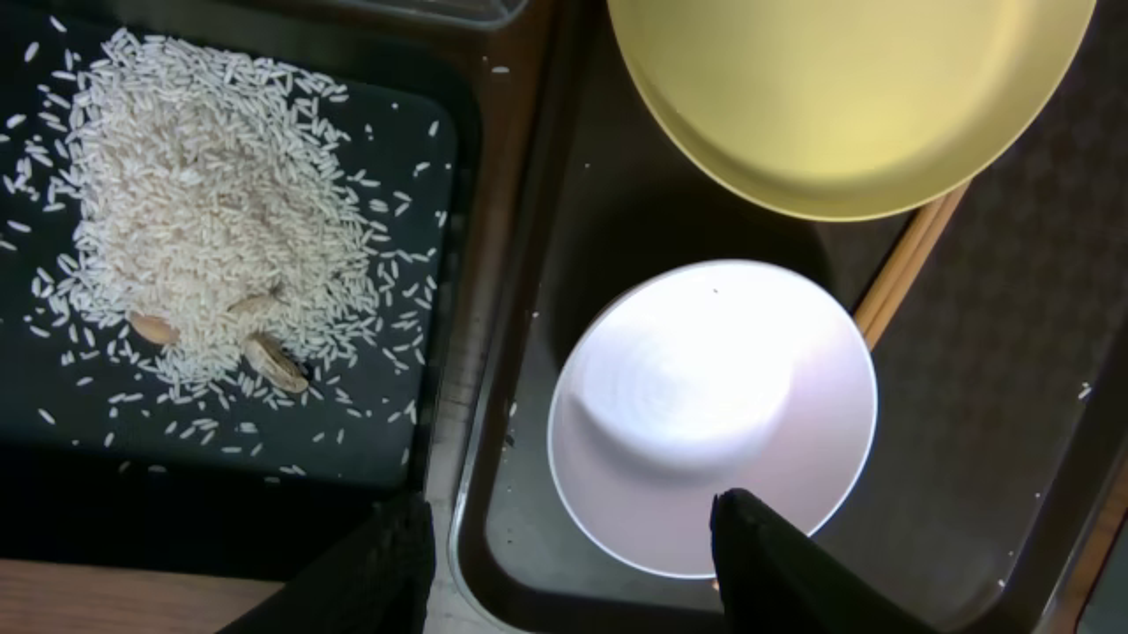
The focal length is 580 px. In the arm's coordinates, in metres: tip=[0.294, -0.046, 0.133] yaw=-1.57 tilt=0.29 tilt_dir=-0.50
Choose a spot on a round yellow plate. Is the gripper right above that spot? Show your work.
Round yellow plate: pixel (839, 104)
Where the gripper would land: (517, 331)
Gap right in the image ≈ 0.127 m
Gap up in the image ≈ 0.091 m
Image right, in the arm's axes = (cos(yaw), sin(yaw)) = (cos(-1.57), sin(-1.57)) = (0.001, -1.000)
Image up, in the arm's axes = (-sin(yaw), cos(yaw)) = (1.000, 0.001)
Move = gap right × image right + gap up × image up = 0.127 × (0.001, -1.000) + 0.091 × (1.000, 0.001) = (0.091, -0.127) m
Target = tip + move = (0.294, -0.046) + (0.091, -0.127) = (0.385, -0.173) m
Distance to move = √(0.091² + (-0.127)²) = 0.156 m
Lined up (within 0.02 m)? 0.156 ≥ 0.02, so no
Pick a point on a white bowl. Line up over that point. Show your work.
White bowl: pixel (714, 398)
Where the gripper would land: (517, 331)
Gap right in the image ≈ 0.084 m
Gap up in the image ≈ -0.030 m
Image right, in the arm's axes = (cos(yaw), sin(yaw)) = (cos(-1.57), sin(-1.57)) = (0.001, -1.000)
Image up, in the arm's axes = (-sin(yaw), cos(yaw)) = (1.000, 0.001)
Move = gap right × image right + gap up × image up = 0.084 × (0.001, -1.000) + (-0.030) × (1.000, 0.001) = (-0.030, -0.084) m
Target = tip + move = (0.294, -0.046) + (-0.030, -0.084) = (0.264, -0.130) m
Distance to move = √((-0.030)² + (-0.084)²) = 0.089 m
Lined up to begin with (within 0.02 m)? 0.089 ≥ 0.02, so no
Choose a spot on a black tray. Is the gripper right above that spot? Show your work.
Black tray: pixel (957, 525)
Where the gripper would land: (517, 331)
Gap right in the image ≈ 0.215 m
Gap up in the image ≈ -0.102 m
Image right, in the arm's axes = (cos(yaw), sin(yaw)) = (cos(-1.57), sin(-1.57)) = (0.001, -1.000)
Image up, in the arm's axes = (-sin(yaw), cos(yaw)) = (1.000, 0.001)
Move = gap right × image right + gap up × image up = 0.215 × (0.001, -1.000) + (-0.102) × (1.000, 0.001) = (-0.102, -0.215) m
Target = tip + move = (0.294, -0.046) + (-0.102, -0.215) = (0.192, -0.261) m
Distance to move = √((-0.102)² + (-0.215)²) = 0.238 m
Lined up (within 0.02 m)? 0.238 ≥ 0.02, so no
